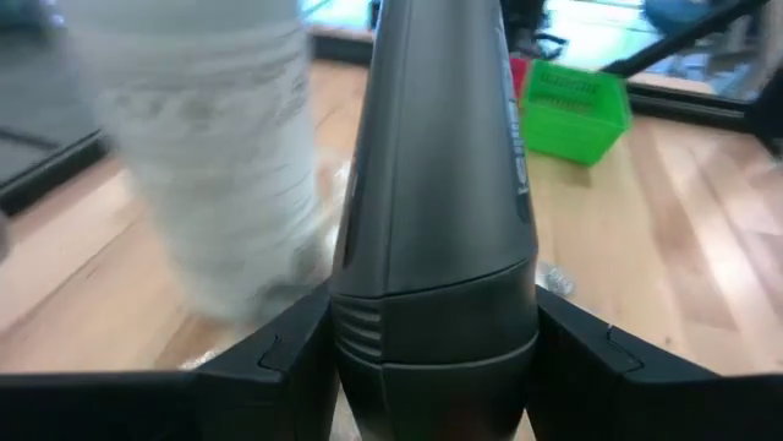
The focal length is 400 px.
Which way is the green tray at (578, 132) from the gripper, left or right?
Right.

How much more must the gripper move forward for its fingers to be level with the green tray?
33.4 cm.

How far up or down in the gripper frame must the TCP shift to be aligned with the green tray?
Up 0.3 cm.

